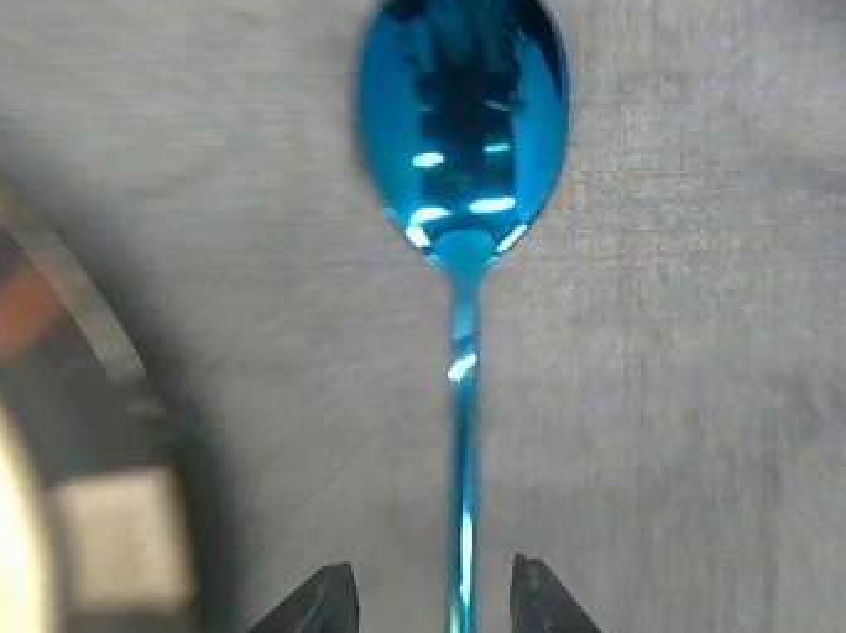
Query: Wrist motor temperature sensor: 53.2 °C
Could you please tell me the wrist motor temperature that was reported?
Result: The reported wrist motor temperature is 53.2 °C.
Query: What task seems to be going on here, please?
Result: The gripper seems to be positioned over a spoon, perhaps to pick it up, though I can't be certain.
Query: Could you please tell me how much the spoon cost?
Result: I'm sorry, but the photo can't tell me what the spoon cost.
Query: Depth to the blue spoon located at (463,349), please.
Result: Looks like 194 millimetres.
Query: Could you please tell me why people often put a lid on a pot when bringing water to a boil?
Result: A lid keeps heat and steam in, so the water boils sooner.
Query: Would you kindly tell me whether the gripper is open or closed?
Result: The gripper appears to be open, as there is a gap between its two fingers.
